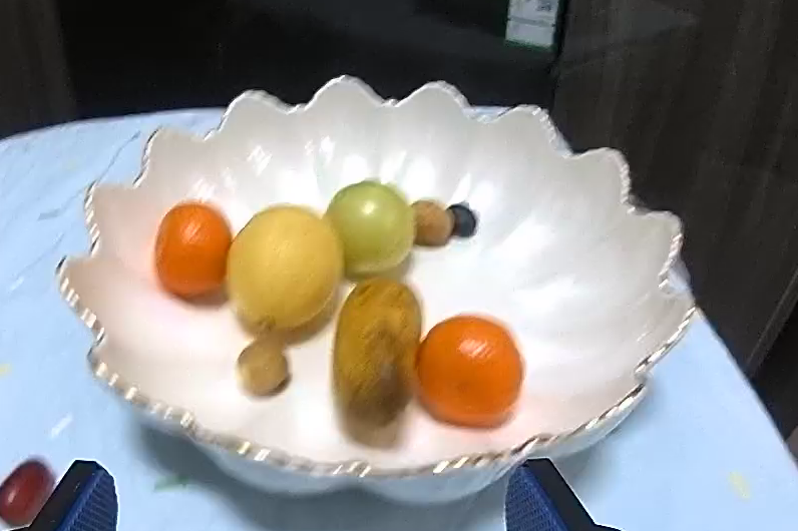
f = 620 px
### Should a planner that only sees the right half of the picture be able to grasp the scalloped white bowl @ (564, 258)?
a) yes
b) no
a

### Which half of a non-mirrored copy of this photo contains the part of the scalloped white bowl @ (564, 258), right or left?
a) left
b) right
b

